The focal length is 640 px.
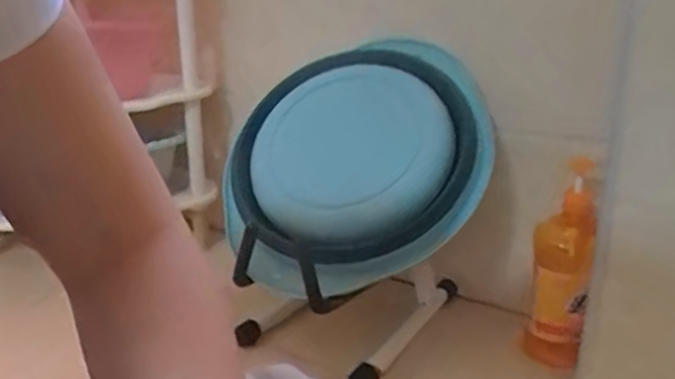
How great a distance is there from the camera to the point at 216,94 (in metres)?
1.149

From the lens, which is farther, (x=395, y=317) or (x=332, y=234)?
(x=395, y=317)

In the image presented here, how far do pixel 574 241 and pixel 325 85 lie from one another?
15.14 inches

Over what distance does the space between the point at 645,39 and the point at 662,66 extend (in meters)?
0.043

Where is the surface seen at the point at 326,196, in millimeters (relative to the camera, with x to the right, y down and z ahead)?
(-16, 10, 863)

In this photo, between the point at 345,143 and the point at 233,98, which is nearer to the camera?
the point at 345,143

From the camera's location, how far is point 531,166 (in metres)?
0.858

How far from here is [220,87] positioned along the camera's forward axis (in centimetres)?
114.6

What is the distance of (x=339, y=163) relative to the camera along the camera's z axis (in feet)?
2.844

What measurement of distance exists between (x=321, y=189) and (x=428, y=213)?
150 mm

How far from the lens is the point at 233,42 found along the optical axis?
3.646ft

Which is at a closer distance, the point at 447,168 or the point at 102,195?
the point at 102,195

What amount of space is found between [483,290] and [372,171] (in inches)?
10.75

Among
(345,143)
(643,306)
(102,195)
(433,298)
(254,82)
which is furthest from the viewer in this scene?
(254,82)

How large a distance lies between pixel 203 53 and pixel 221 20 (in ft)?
0.213

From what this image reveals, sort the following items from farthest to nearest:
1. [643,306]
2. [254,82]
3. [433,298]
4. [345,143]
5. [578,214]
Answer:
[254,82], [433,298], [345,143], [578,214], [643,306]

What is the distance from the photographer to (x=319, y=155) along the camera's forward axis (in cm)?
87.5

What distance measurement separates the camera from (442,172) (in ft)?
2.663

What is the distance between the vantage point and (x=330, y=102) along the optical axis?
0.875m

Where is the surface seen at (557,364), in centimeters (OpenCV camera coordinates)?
(29.0, 23.1, 83.9)

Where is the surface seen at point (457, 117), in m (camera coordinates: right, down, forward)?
(0.152, -0.091, 0.807)

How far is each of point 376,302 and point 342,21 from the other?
444 millimetres

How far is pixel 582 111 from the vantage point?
78.6cm
